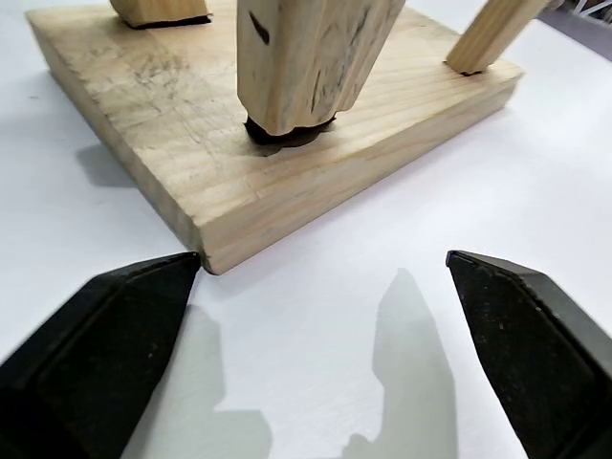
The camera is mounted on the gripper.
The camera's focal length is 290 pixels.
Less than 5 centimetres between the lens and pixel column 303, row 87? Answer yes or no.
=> no
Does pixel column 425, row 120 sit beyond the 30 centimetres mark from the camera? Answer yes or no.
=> no
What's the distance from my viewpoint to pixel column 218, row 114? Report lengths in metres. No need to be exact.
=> 0.11
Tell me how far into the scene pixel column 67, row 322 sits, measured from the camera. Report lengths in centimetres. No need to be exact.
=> 5
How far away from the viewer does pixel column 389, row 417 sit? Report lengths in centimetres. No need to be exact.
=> 9
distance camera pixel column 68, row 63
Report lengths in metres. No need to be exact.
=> 0.12
